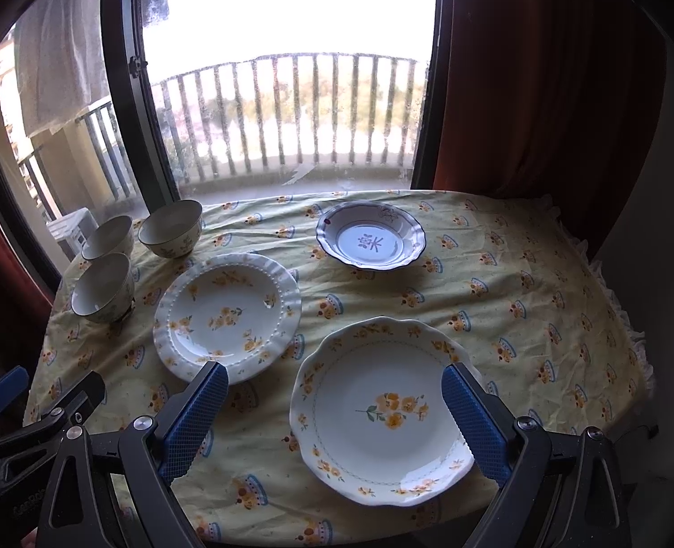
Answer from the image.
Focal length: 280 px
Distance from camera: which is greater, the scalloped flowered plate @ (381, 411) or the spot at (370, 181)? The spot at (370, 181)
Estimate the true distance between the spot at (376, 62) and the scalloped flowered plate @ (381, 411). 28.4 in
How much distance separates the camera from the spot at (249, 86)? 21.5 in
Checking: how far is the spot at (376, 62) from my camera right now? 20.9 in
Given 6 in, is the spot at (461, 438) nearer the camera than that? No
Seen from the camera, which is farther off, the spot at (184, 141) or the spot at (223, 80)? The spot at (184, 141)
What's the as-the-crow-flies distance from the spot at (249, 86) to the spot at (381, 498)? 31.5 in
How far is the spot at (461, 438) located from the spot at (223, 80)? 32.4 in
